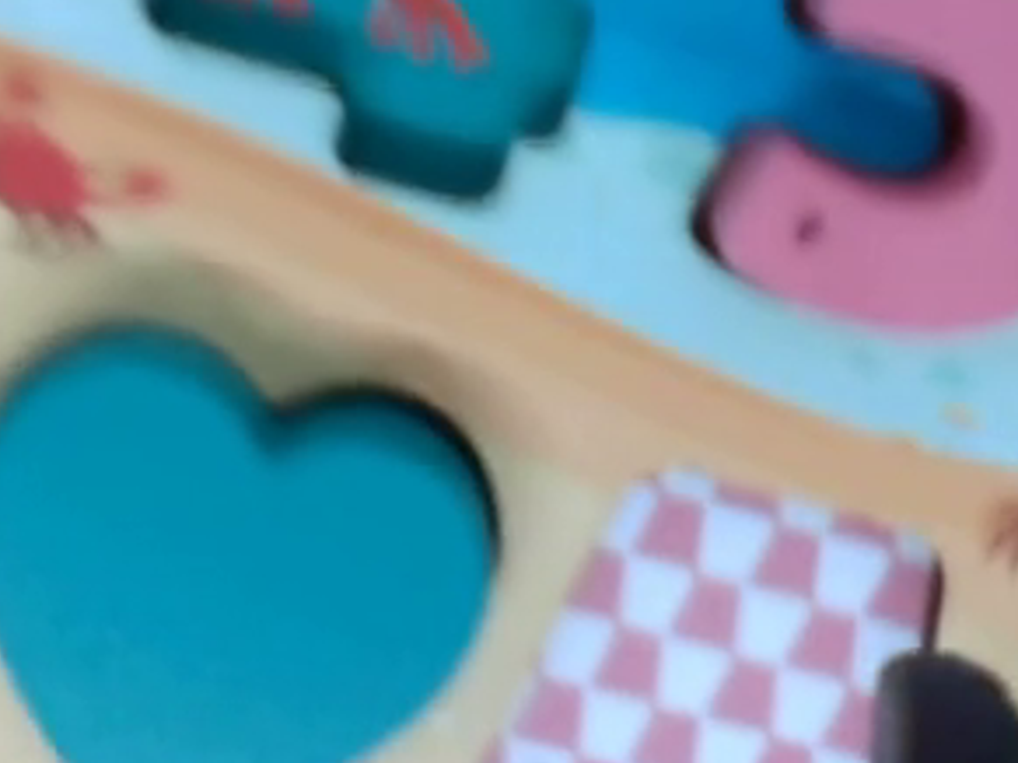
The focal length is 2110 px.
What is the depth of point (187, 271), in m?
0.123
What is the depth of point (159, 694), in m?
0.123
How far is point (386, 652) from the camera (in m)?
0.123
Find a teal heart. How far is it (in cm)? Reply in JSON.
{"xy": [236, 586], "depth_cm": 12.1}
